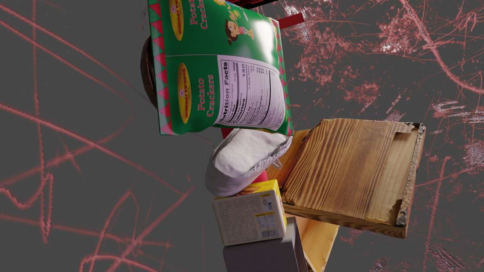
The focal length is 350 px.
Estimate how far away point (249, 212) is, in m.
0.549
